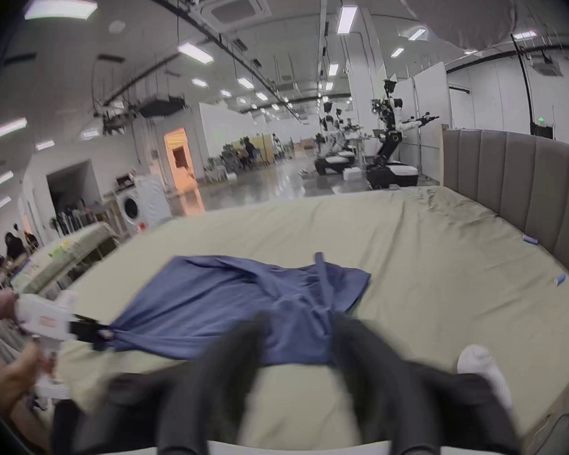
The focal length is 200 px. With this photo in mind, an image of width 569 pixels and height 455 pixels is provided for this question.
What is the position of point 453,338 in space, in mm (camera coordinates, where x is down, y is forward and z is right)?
(188, 216, 283)

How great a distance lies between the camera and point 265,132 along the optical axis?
7.327 metres

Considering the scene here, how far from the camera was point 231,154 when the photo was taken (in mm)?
6591

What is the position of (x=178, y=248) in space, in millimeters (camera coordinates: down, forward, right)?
(86, 772, -457)

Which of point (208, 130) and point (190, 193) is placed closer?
point (190, 193)

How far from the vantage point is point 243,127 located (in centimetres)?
726.3

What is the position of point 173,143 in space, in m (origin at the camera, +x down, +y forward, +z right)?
(-3.323, 6.674, -4.441)

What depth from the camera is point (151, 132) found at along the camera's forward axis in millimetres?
6276

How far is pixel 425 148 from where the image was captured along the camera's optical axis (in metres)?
2.542

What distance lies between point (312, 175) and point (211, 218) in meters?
3.401

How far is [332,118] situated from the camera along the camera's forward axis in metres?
3.510

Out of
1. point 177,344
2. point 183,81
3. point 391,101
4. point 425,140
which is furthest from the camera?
point 183,81

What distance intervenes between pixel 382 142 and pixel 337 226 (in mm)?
2226

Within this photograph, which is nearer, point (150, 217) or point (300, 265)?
point (300, 265)

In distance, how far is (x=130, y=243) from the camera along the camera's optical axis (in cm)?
99.3

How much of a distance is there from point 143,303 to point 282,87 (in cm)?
920.6

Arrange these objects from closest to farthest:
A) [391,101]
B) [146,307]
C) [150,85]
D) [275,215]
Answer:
[146,307], [275,215], [391,101], [150,85]

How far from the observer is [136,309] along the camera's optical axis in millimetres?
406

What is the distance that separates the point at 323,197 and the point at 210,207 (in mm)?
2886

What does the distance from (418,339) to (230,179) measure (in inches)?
250.58

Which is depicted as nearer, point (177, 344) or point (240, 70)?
point (177, 344)

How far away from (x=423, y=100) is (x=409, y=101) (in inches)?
20.56

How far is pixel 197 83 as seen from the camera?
6421 millimetres
